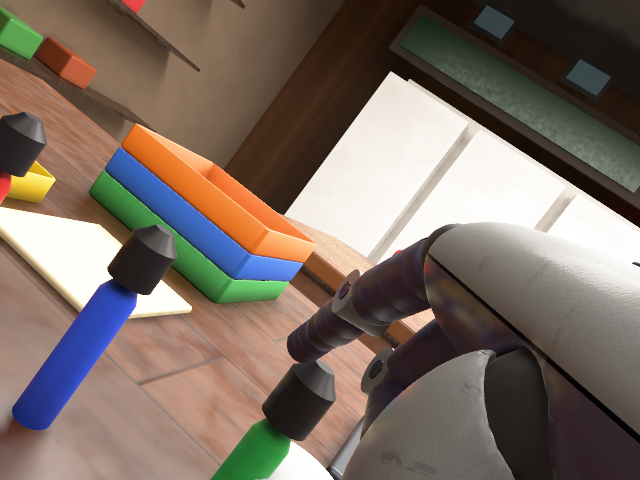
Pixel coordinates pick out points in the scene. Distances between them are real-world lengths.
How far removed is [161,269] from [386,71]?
22.908ft

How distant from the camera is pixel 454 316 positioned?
10.6cm

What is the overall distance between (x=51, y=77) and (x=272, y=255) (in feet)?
12.041

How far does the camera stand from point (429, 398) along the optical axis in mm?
83

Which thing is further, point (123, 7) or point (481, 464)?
point (123, 7)

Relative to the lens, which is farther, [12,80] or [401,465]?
[12,80]

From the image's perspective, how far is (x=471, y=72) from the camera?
5.550 m

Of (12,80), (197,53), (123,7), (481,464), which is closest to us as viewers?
(481,464)

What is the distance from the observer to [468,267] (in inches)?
4.20

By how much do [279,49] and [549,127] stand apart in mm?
3270

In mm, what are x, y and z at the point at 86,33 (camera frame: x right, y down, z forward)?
(-1823, -1612, 4138)

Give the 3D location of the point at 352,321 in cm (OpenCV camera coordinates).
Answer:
(1.1, 2.8, 17.9)

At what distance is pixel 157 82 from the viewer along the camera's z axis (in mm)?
5129

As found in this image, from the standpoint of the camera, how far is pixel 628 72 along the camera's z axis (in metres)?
5.712

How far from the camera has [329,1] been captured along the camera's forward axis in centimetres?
673.2

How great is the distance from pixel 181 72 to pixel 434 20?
2.751 meters

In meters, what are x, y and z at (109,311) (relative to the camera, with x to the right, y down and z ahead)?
(-0.098, 0.033, 0.248)

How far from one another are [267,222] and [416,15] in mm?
5651

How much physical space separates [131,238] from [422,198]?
5519 millimetres

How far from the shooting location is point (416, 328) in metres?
1.694

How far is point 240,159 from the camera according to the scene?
7209mm

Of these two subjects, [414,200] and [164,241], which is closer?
[164,241]

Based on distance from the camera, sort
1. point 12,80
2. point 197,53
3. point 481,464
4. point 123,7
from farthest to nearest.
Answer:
1. point 197,53
2. point 123,7
3. point 12,80
4. point 481,464
